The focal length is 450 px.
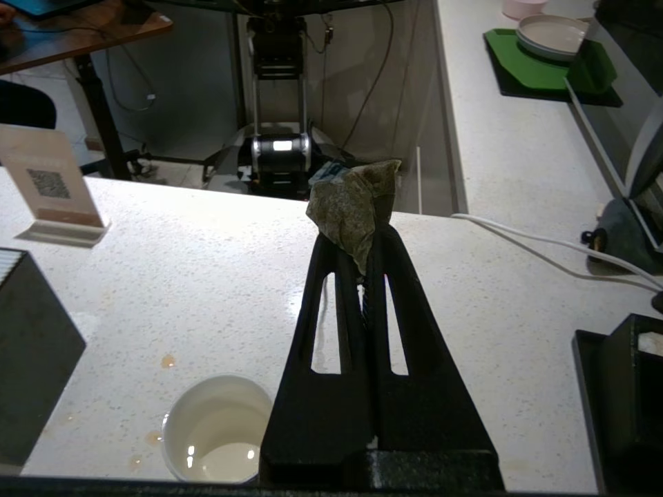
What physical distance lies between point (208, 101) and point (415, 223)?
121.9 centimetres

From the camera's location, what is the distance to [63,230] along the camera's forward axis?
59.2 centimetres

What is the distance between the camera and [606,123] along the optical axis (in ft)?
2.232

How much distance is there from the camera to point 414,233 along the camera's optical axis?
1.987ft

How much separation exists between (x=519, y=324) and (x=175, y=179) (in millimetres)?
1685

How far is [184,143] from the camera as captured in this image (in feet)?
5.831

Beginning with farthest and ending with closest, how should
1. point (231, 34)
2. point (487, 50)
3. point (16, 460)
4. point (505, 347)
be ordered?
point (231, 34) > point (487, 50) > point (505, 347) > point (16, 460)

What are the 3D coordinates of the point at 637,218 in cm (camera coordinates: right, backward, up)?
(39.7, -58.4, 3.9)

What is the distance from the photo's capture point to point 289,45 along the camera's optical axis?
1.222 meters

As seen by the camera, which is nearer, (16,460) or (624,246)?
(16,460)

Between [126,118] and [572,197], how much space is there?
5.301 ft

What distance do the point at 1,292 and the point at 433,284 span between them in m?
0.439

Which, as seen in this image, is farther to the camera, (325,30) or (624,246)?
(325,30)

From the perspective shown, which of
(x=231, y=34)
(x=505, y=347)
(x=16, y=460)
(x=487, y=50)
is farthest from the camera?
(x=231, y=34)

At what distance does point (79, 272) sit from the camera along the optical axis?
1.794ft

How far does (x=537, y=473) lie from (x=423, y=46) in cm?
127.9

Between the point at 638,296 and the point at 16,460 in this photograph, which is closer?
the point at 16,460

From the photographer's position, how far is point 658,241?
1.772 ft

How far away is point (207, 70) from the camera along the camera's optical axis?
4.854 feet

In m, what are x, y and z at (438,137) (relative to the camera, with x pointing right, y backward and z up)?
(0.240, -1.014, 0.252)

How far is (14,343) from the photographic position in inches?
14.54

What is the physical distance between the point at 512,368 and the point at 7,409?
48.0 cm

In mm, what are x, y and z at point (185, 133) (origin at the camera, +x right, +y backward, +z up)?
(-576, -1732, 451)
